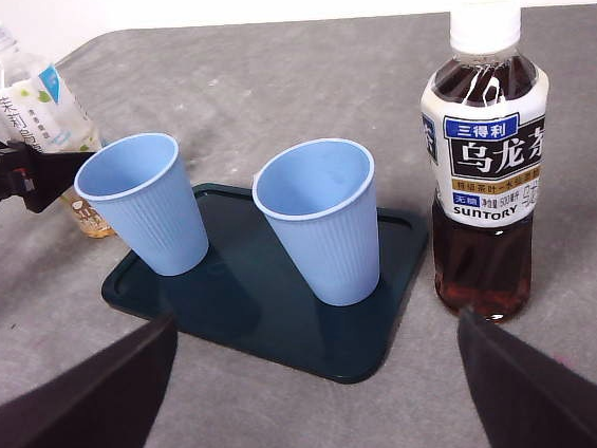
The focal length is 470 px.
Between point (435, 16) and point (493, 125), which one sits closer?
point (493, 125)

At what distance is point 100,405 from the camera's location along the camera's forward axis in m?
0.089

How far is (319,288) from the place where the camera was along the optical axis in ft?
1.153

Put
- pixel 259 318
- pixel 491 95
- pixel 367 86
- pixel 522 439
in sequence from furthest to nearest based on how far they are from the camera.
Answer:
pixel 367 86 → pixel 259 318 → pixel 491 95 → pixel 522 439

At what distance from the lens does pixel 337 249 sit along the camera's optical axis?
1.018 ft

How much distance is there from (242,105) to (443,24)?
0.303 metres

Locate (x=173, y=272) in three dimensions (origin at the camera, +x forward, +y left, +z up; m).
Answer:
(0.430, 0.111, -0.043)

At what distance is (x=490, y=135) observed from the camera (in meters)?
0.219

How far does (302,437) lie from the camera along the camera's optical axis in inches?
12.07

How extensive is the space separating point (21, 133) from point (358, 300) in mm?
315

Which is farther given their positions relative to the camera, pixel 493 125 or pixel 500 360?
pixel 493 125

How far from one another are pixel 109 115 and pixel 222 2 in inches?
11.42

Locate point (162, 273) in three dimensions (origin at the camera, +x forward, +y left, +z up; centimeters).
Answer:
(43.4, 12.2, -4.4)

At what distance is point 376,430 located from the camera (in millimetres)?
298

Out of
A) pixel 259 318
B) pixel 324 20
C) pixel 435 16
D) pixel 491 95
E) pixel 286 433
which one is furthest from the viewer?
pixel 324 20

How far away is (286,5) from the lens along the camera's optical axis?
2.556 feet

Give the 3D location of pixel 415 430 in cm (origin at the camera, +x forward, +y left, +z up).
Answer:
(29.2, -7.1, -12.6)

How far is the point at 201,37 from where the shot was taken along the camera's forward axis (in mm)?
847

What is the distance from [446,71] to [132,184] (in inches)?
11.45

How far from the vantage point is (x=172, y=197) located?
0.379 meters

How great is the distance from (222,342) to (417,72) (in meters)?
0.410

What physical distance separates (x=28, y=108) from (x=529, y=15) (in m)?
0.597

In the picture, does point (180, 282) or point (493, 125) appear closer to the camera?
point (493, 125)
